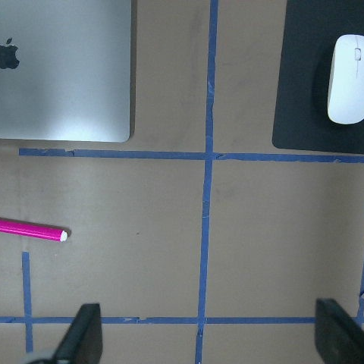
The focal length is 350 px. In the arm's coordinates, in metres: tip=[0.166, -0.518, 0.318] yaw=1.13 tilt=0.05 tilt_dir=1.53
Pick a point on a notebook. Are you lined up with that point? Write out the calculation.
Notebook: pixel (34, 75)
Spot straight below the gripper: (177, 203)
Error right in the image ≈ -0.173 m
Error up in the image ≈ 0.170 m
Image right, in the arm's axes = (cos(yaw), sin(yaw)) = (cos(1.13), sin(1.13)) = (0.427, 0.904)
Image up, in the arm's axes = (-sin(yaw), cos(yaw)) = (-0.904, 0.427)
Move = error right × image right + error up × image up = -0.173 × (0.427, 0.904) + 0.170 × (-0.904, 0.427) = (-0.228, -0.084) m
Goal = tip + move = (0.166, -0.518) + (-0.228, -0.084) = (-0.062, -0.602) m
Length of the move = √((-0.228)² + (-0.084)²) = 0.243 m
Lined up (within 0.02 m)? 0.243 ≥ 0.02, so no
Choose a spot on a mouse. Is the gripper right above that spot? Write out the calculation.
Mouse: pixel (350, 78)
Spot straight below the gripper: (177, 203)
Error right in the image ≈ 0.223 m
Error up in the image ≈ 0.157 m
Image right, in the arm's axes = (cos(yaw), sin(yaw)) = (cos(1.13), sin(1.13)) = (0.427, 0.904)
Image up, in the arm's axes = (-sin(yaw), cos(yaw)) = (-0.904, 0.427)
Move = error right × image right + error up × image up = 0.223 × (0.427, 0.904) + 0.157 × (-0.904, 0.427) = (-0.047, 0.269) m
Goal = tip + move = (0.166, -0.518) + (-0.047, 0.269) = (0.119, -0.249) m
Length of the move = √((-0.047)² + 0.269²) = 0.273 m
Lined up (within 0.02 m)? 0.273 ≥ 0.02, so no
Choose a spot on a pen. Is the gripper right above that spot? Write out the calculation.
Pen: pixel (15, 227)
Spot straight below the gripper: (177, 203)
Error right in the image ≈ -0.217 m
Error up in the image ≈ -0.024 m
Image right, in the arm's axes = (cos(yaw), sin(yaw)) = (cos(1.13), sin(1.13)) = (0.427, 0.904)
Image up, in the arm's axes = (-sin(yaw), cos(yaw)) = (-0.904, 0.427)
Move = error right × image right + error up × image up = -0.217 × (0.427, 0.904) + (-0.024) × (-0.904, 0.427) = (-0.071, -0.206) m
Goal = tip + move = (0.166, -0.518) + (-0.071, -0.206) = (0.095, -0.724) m
Length of the move = √((-0.071)² + (-0.206)²) = 0.218 m
Lined up (within 0.02 m)? 0.218 ≥ 0.02, so no
